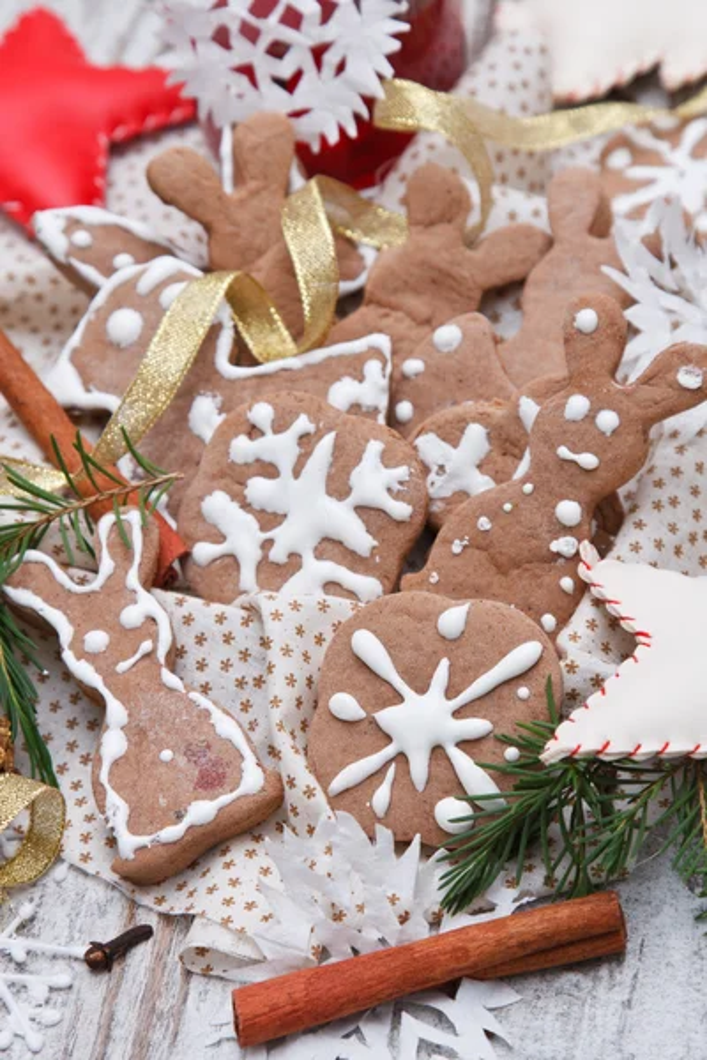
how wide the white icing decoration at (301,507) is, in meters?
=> 0.049 meters.
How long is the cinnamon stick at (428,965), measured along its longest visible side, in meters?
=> 0.083 meters.
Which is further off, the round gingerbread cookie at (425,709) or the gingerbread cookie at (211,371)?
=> The gingerbread cookie.
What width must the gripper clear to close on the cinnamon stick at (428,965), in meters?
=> 0.010 meters.
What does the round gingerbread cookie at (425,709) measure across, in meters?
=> 0.057 meters.
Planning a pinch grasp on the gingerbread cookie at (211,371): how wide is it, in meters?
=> 0.059 meters.
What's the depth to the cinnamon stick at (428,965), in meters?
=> 0.461 meters.
